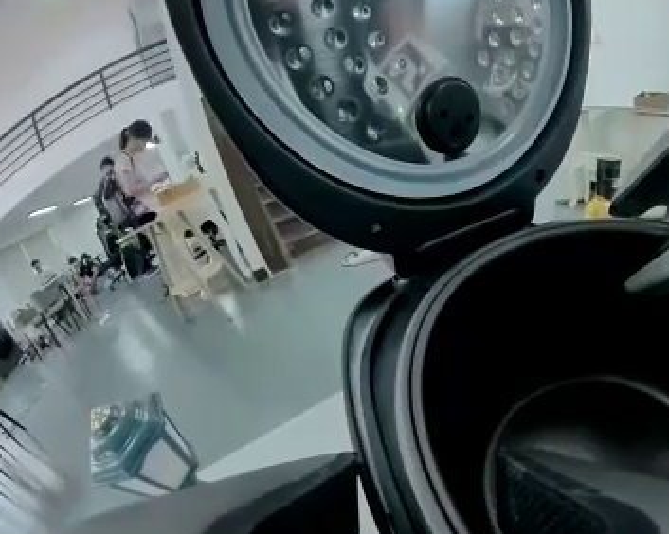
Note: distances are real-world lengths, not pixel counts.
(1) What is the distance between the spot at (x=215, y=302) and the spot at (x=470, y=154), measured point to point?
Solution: 2337 mm
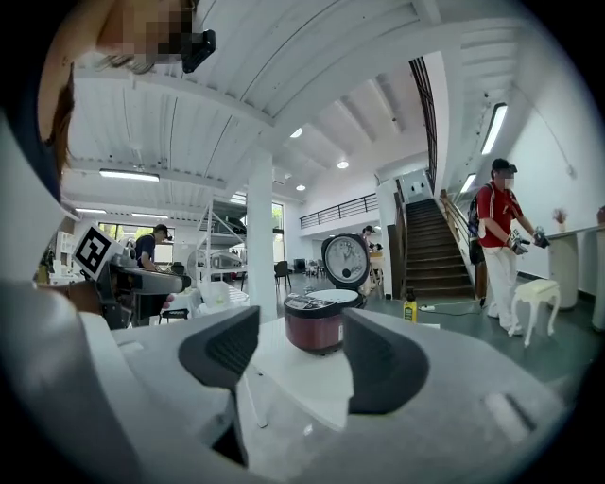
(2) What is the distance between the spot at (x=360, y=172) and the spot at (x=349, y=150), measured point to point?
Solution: 1106 mm
